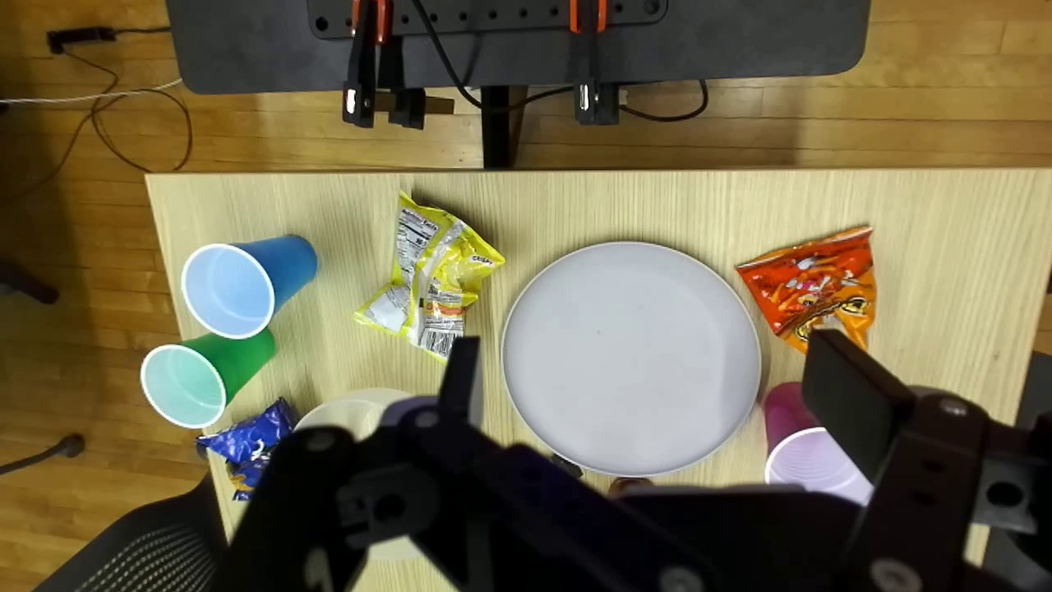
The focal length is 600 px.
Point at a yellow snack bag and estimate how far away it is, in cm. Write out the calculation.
Pixel: (444, 264)
Endpoints: (404, 337), (456, 218)
Size in pixels = sqrt((456 - 404)^2 + (337 - 218)^2) = 130 px
True size ≈ 13.0 cm
Distance = focal length * true size / size in pixels = 600 * 13.0 / 130 = 60.0 cm
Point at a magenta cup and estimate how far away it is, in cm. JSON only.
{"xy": [809, 463], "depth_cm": 58.2}
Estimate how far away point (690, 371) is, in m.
0.622
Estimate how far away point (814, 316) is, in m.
0.523
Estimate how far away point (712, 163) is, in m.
1.243
